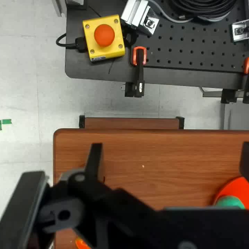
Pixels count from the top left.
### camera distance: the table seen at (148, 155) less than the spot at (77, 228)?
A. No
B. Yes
A.

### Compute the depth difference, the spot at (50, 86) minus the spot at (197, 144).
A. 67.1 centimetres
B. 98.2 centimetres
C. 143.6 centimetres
A.

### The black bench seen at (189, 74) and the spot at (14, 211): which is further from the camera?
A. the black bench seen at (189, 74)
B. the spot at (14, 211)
A.

